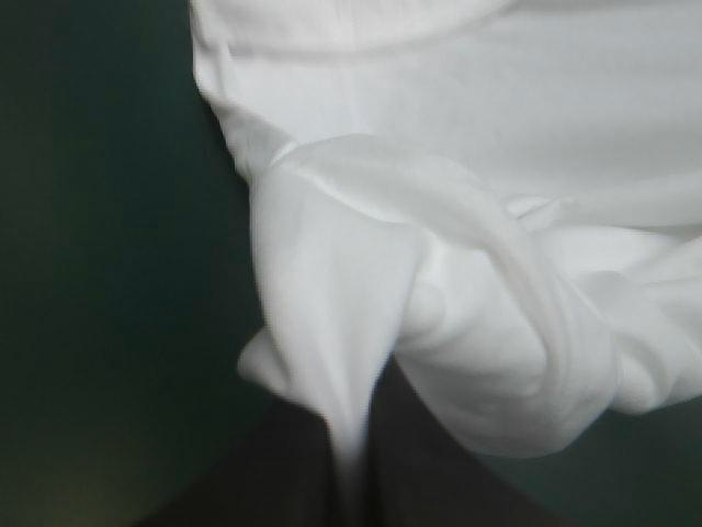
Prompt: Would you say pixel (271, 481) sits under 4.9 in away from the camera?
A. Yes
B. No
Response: A

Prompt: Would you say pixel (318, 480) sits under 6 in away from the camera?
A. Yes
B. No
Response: A

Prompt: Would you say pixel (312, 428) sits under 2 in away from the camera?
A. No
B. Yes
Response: A

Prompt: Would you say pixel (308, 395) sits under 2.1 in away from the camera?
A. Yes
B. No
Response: B

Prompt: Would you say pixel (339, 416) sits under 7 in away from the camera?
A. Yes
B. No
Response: A

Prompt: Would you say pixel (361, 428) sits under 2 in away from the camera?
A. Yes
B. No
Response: B

